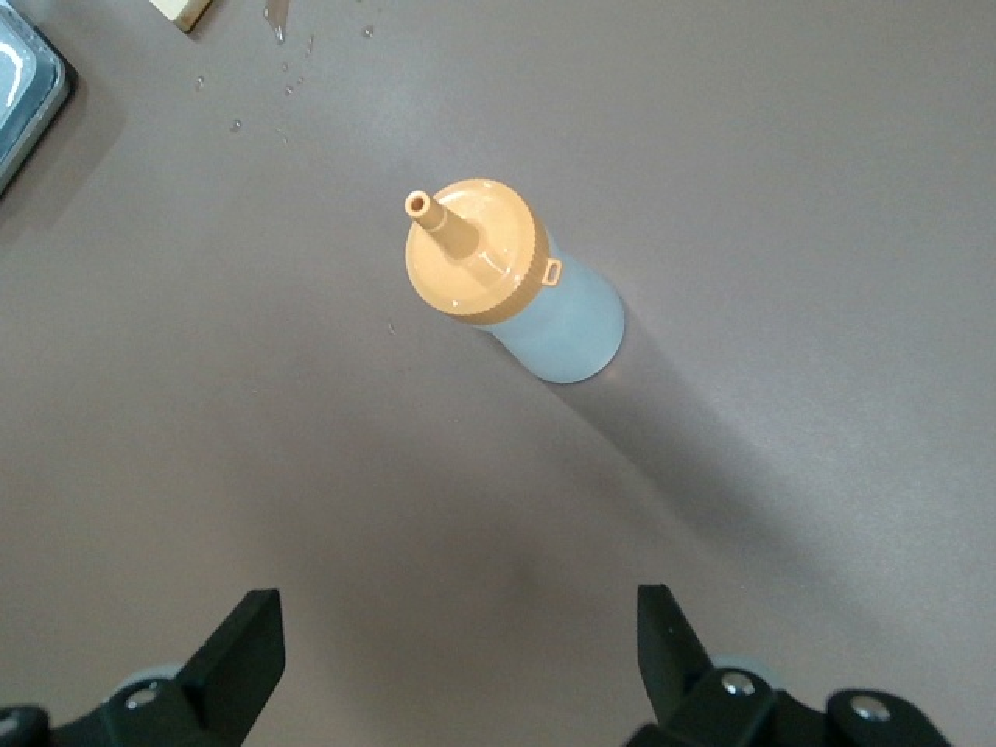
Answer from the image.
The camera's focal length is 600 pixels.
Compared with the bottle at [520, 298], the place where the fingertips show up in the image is lower.
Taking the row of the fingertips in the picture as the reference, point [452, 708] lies below it.
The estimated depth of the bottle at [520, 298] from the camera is 226 millimeters.
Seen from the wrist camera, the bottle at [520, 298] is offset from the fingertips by 19 millimeters to the right.
